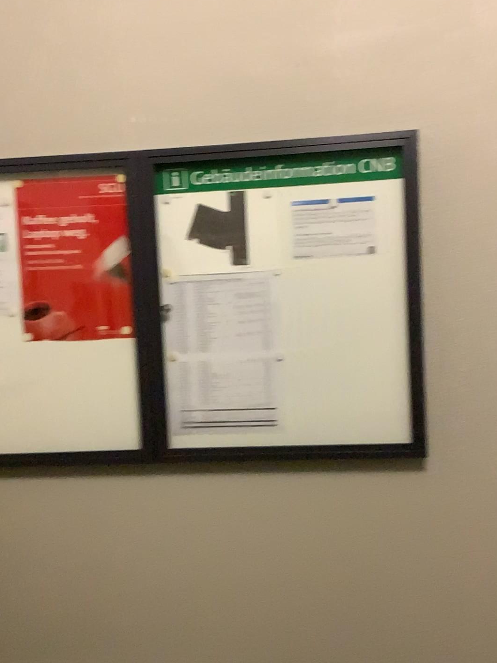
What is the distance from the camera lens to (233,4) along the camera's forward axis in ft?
8.55

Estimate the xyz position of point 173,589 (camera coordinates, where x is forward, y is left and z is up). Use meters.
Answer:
(2.78, 0.28, -0.96)

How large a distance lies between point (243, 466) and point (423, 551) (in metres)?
0.71

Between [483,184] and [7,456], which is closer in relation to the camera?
[483,184]

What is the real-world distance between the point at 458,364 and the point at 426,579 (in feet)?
2.57

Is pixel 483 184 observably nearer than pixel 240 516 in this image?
Yes

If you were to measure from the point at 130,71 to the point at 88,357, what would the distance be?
1.04 metres

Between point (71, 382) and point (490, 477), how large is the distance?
5.07ft

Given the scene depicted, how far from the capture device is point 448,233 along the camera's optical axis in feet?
8.53

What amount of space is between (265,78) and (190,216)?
0.54m

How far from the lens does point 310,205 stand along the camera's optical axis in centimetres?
263

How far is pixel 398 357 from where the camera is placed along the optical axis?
2.61 metres

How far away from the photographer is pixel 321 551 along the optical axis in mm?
2724

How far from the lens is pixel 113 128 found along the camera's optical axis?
2690mm

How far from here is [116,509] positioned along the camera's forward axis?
278cm

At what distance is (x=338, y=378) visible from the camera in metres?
2.66

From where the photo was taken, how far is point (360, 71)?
259cm

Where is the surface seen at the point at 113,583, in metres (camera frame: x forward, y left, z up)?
(2.80, 0.51, -0.94)

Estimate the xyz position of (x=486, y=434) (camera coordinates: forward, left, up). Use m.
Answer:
(2.63, -0.84, -0.36)

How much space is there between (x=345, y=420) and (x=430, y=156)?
0.97m
